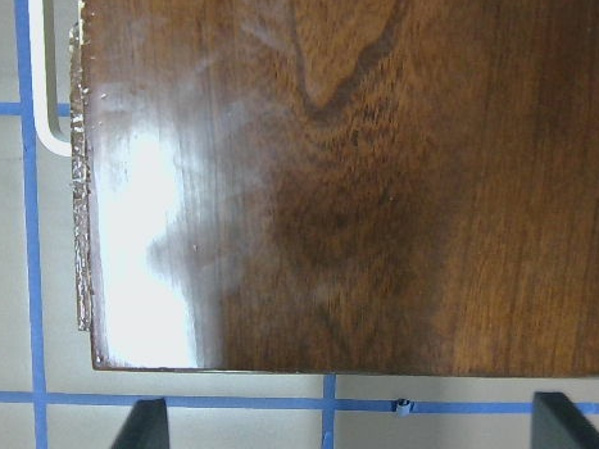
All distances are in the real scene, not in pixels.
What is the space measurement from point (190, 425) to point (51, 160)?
24.5cm

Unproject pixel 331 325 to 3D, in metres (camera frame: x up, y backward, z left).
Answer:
(-0.044, -0.265, -0.014)

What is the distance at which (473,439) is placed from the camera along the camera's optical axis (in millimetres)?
512

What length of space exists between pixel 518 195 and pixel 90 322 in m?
0.195

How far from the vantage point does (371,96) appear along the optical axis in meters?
0.244

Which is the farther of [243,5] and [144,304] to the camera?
[144,304]

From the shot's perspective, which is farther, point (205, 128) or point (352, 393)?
point (352, 393)

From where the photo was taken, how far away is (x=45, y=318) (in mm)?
490

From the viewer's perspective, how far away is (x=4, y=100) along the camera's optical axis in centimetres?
45.5

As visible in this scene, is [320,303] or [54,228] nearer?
[320,303]

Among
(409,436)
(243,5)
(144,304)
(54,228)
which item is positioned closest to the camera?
(243,5)

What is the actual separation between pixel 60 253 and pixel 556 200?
377 millimetres

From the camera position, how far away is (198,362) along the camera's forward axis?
0.882ft

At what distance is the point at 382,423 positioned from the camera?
1.666ft

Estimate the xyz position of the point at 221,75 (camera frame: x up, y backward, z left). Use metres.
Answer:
(0.062, -0.242, 0.032)

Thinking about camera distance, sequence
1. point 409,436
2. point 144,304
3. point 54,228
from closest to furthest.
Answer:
point 144,304 < point 54,228 < point 409,436

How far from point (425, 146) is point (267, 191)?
0.227 ft

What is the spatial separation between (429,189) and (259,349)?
0.102 metres

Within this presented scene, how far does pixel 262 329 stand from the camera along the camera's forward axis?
266mm

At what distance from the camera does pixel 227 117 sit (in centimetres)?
24.6

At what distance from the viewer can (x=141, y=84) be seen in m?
0.243

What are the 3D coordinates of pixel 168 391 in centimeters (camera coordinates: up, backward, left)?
(-13.9, -50.2, 10.9)

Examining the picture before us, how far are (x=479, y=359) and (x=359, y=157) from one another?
0.106 meters
